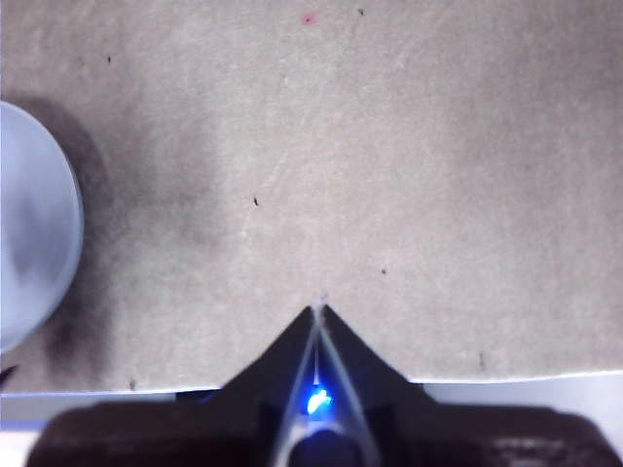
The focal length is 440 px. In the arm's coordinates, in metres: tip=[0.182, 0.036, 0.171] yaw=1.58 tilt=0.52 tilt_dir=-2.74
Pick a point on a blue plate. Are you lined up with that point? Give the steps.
Blue plate: pixel (29, 233)
Spot straight below the gripper: (368, 295)
Gap right in the picture ≈ -0.269 m
Gap up in the picture ≈ 0.043 m
Picture right, in the arm's axes = (cos(yaw), sin(yaw)) = (cos(1.58), sin(1.58)) = (-0.009, 1.000)
Picture up, in the arm's axes = (-sin(yaw), cos(yaw)) = (-1.000, -0.009)
Move = gap right * picture right + gap up * picture up = -0.269 * (-0.009, 1.000) + 0.043 * (-1.000, -0.009) = (-0.041, -0.269) m
New position = tip + move = (0.182, 0.036) + (-0.041, -0.269) = (0.141, -0.233) m
Distance to move = sqrt((-0.041)^2 + (-0.269)^2) = 0.272 m
Lined up (within 0.02 m)? 0.272 >= 0.02, so no
